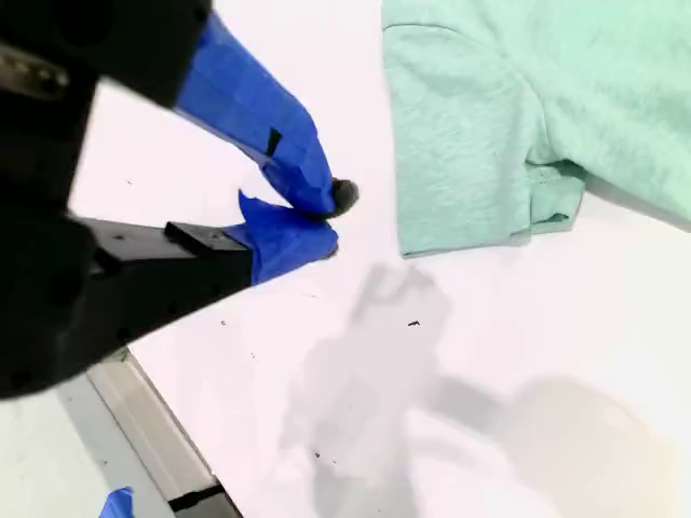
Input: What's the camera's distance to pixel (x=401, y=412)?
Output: approx. 15.3 cm
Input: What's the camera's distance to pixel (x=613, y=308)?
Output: approx. 11.7 cm
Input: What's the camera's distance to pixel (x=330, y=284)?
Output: approx. 17.8 cm
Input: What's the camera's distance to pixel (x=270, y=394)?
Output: approx. 19.3 cm
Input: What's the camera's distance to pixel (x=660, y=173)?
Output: approx. 11.2 cm
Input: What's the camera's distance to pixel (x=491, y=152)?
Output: approx. 13.9 cm
